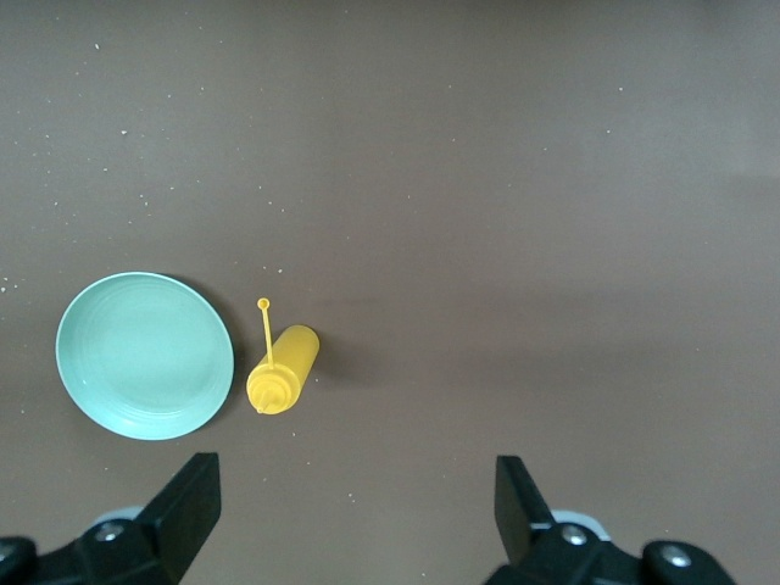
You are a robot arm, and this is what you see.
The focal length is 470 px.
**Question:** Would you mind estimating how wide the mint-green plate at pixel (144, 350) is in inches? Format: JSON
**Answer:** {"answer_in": 7.7}

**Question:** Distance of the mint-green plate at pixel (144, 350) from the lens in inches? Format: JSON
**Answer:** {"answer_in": 21.6}

